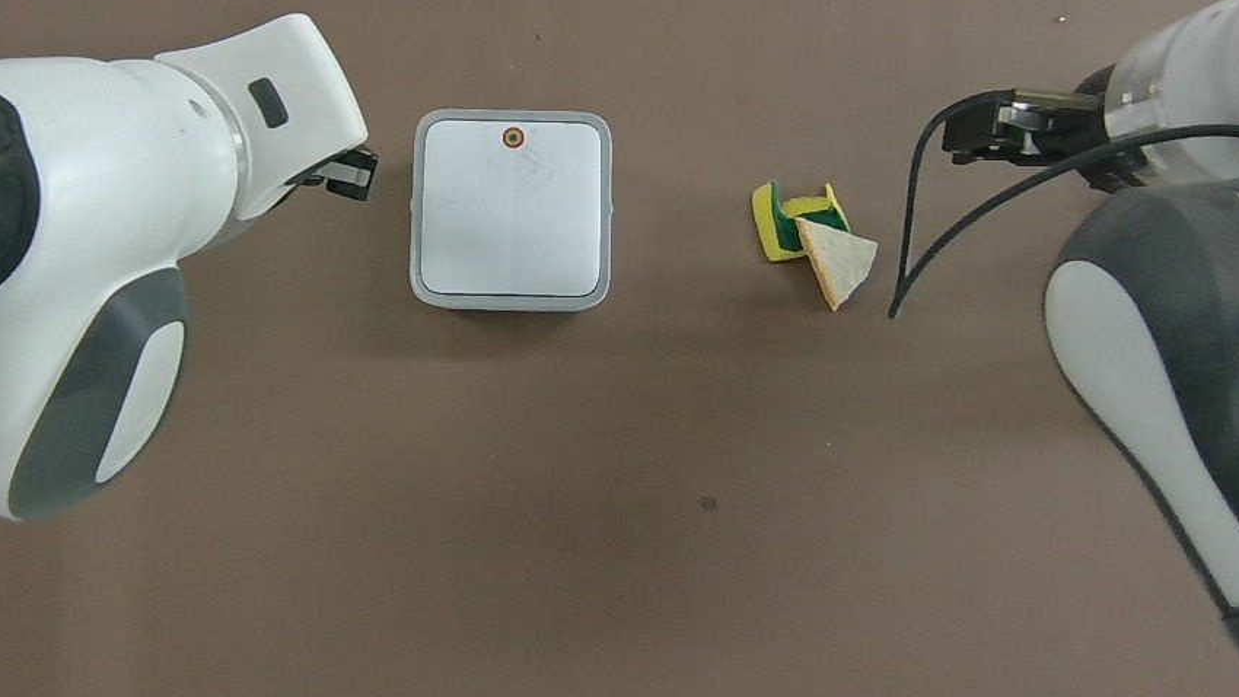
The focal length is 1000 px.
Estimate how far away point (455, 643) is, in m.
0.828
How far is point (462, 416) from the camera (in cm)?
85.7
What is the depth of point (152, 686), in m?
0.821
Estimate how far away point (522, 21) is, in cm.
90.5
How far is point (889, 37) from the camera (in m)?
0.904
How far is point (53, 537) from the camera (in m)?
0.825
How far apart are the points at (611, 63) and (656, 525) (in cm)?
40.5
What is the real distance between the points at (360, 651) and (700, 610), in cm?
28.5
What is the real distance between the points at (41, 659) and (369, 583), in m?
0.271
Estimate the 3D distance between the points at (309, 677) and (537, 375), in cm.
30.9
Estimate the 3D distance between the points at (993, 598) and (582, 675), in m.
0.352
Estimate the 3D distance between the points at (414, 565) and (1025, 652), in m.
0.513
